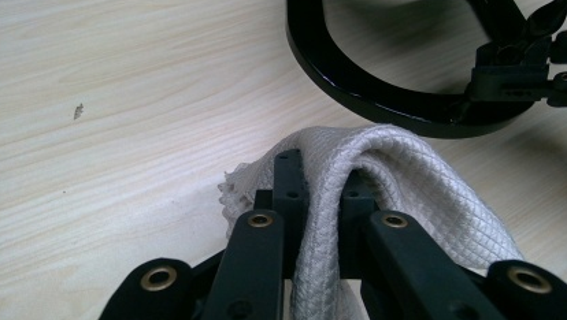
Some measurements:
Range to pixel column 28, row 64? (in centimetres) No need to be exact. Around 26 centimetres
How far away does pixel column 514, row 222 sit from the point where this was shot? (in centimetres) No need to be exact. Around 23 centimetres
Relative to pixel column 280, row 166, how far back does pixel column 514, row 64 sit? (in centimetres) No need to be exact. Around 9 centimetres
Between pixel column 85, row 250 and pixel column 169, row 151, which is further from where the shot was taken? Pixel column 169, row 151
